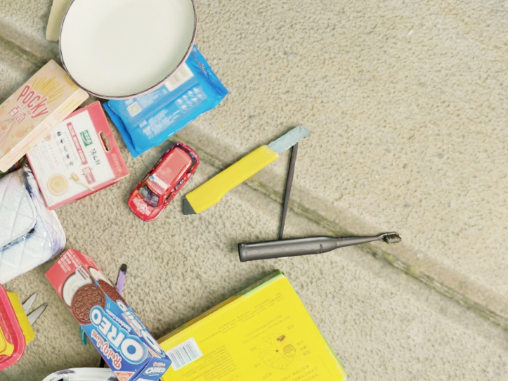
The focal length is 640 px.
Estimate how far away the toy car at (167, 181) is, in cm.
88.2
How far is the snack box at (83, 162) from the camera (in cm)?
90.0
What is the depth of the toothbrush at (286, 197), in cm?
86.8
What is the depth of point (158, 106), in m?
0.851
